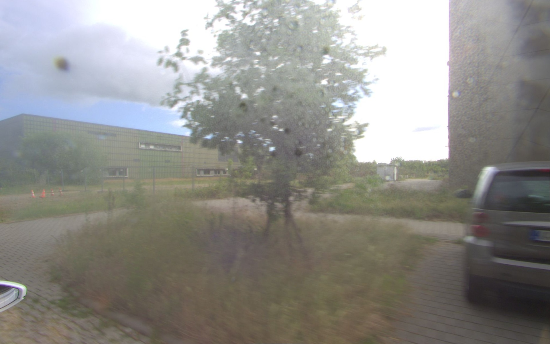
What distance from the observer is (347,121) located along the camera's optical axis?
3578 millimetres

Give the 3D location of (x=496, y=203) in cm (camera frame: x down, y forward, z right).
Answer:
(27, 294, 232)

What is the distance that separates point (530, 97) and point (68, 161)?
4092 centimetres

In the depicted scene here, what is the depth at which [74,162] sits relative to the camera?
33.3 m

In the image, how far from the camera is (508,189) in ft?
10.4

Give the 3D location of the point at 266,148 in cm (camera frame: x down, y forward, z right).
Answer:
(-58, 604, -18)

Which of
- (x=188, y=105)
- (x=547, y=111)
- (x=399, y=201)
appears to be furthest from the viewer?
(x=547, y=111)

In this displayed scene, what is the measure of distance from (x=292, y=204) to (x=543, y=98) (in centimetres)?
1418

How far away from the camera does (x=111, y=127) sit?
2068 inches

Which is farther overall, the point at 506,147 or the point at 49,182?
the point at 49,182

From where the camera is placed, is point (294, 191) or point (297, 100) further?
point (294, 191)

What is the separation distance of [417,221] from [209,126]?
6339 mm

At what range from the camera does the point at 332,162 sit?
4.66 metres

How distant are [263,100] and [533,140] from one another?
1482 centimetres

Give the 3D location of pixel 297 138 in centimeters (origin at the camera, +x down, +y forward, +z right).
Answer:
(-56, 418, 32)

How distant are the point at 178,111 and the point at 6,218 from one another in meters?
10.8

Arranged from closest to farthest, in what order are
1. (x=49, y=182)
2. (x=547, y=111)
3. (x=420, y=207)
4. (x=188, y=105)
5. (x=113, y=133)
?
(x=188, y=105) → (x=420, y=207) → (x=547, y=111) → (x=49, y=182) → (x=113, y=133)

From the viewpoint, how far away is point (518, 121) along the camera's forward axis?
12757 millimetres

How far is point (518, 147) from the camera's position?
502 inches

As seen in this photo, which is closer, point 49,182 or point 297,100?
point 297,100

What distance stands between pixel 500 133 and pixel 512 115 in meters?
0.85

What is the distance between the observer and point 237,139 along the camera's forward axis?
4720 mm

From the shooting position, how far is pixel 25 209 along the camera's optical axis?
1241 cm
